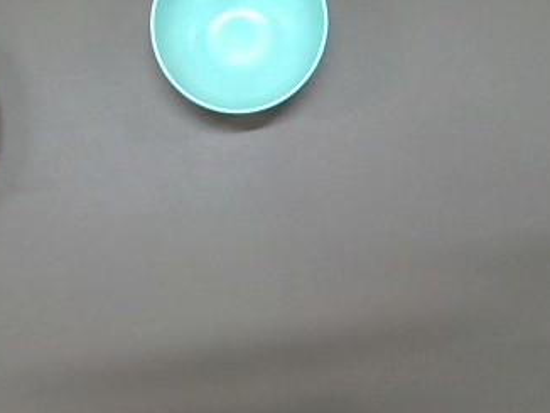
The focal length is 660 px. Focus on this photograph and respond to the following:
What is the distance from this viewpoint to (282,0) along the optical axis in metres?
0.543

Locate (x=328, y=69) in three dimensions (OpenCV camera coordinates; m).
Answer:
(0.042, -0.112, 0.567)

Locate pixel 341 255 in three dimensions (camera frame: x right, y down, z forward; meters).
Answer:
(0.056, 0.043, 0.567)

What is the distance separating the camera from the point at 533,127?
583 millimetres

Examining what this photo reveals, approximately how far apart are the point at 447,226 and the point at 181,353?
252 millimetres

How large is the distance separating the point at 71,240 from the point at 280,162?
7.48 inches

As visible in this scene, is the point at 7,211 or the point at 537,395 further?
the point at 537,395

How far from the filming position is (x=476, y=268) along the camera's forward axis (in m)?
0.577

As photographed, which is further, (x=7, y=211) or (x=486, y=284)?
(x=486, y=284)

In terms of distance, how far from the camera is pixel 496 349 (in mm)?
578

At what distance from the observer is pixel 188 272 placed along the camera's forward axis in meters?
0.555

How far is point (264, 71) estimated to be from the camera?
55.1cm

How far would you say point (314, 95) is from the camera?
0.566 m

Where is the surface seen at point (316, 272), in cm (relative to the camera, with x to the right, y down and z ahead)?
(3.4, 5.7, 56.5)

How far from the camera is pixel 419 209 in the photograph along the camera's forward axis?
22.57 inches

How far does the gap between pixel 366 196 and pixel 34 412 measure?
34.4 cm

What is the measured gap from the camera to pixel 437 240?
0.575 metres

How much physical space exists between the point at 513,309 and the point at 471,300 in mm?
37

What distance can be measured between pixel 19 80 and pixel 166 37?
132 millimetres
